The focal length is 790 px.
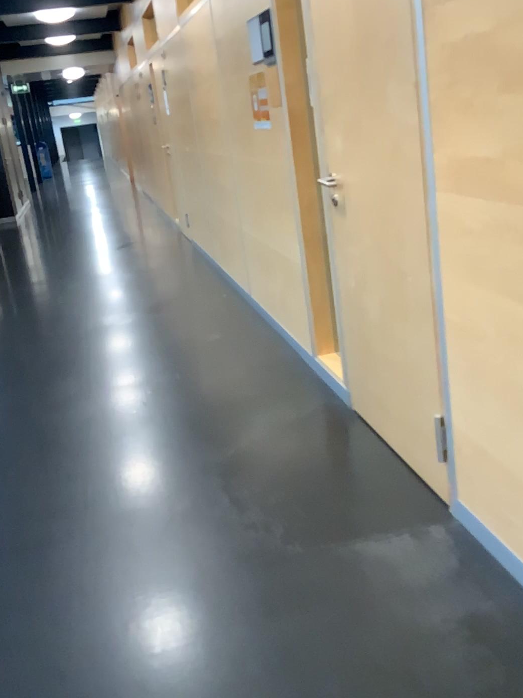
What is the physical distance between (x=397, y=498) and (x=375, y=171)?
1126 mm

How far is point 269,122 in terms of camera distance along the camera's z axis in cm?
404

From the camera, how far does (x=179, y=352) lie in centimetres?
470

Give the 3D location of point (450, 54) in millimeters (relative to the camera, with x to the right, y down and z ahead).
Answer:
(488, -759, 2007)

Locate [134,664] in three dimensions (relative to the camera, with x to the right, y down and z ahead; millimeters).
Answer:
(-331, 821, 2115)

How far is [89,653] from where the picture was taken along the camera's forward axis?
7.15 feet

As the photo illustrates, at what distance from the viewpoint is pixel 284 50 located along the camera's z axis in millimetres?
3654

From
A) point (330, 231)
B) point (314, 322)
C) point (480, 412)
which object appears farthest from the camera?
point (314, 322)

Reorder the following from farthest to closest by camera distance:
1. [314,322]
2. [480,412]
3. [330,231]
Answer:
[314,322] > [330,231] > [480,412]

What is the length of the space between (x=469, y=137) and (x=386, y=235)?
73 centimetres

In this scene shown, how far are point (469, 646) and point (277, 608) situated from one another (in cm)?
54

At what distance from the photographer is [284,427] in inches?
137

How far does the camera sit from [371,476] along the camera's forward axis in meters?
2.93

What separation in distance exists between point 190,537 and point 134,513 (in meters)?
0.30

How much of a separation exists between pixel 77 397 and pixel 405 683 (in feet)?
8.73

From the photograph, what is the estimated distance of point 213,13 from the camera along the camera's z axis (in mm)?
4693

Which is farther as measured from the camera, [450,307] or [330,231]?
[330,231]

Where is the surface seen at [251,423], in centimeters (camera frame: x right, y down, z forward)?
(-5, 33, 357)

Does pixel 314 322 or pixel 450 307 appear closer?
pixel 450 307

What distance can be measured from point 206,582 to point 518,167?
149cm

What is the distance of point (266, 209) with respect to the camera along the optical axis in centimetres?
440

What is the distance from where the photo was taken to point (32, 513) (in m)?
3.01
